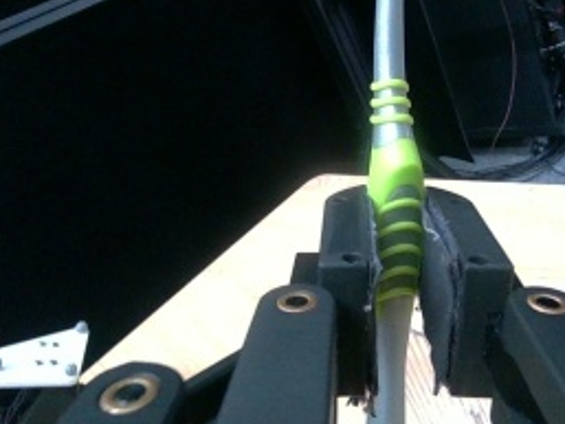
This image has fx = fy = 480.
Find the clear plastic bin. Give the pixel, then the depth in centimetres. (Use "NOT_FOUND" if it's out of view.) NOT_FOUND
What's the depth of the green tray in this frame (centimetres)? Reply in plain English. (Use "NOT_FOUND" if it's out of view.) NOT_FOUND
